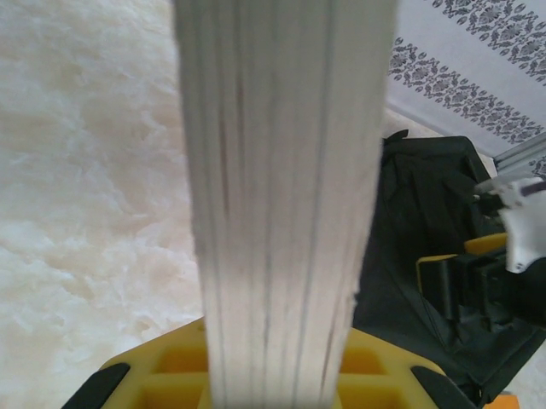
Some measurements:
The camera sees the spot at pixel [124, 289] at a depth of 12.2 in.
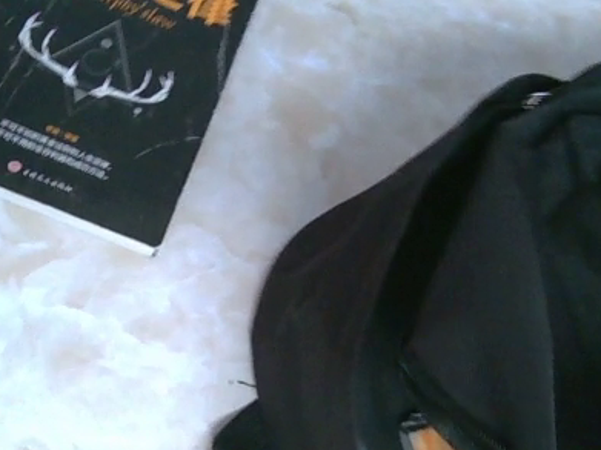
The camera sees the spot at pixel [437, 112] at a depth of 17.8 in.
